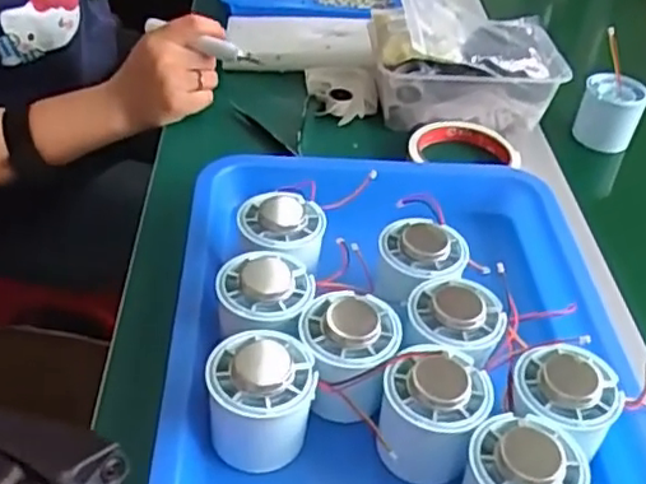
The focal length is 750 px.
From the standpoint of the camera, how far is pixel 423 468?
0.386m

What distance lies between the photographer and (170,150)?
660 millimetres

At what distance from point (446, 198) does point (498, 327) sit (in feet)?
0.570

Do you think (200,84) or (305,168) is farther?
(200,84)

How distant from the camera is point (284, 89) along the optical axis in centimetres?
71.4

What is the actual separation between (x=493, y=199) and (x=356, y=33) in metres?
0.253

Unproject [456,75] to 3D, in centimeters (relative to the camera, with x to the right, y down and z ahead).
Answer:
(11.1, -13.8, 61.7)

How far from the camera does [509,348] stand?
40.7cm

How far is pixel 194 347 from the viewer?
1.369 ft

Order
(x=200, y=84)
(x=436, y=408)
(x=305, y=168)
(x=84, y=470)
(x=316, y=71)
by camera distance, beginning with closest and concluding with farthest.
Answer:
(x=84, y=470), (x=436, y=408), (x=305, y=168), (x=200, y=84), (x=316, y=71)

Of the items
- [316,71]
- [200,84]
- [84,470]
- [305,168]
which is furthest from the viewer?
[316,71]

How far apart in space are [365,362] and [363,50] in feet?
1.340

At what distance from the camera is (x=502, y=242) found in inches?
23.30

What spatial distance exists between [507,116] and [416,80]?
0.092m

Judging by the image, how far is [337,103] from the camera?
2.158 feet

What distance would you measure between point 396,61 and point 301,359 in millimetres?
318

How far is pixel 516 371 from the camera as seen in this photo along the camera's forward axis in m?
0.393

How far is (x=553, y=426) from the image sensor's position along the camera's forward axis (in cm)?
36.9

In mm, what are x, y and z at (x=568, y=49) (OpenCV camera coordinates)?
(470, -369, 1418)

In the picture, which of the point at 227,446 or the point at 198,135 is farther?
the point at 198,135

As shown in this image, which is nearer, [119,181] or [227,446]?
[227,446]

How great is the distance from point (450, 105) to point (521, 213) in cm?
12.4

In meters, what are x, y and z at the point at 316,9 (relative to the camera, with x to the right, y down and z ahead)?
(-0.007, -0.243, 0.781)
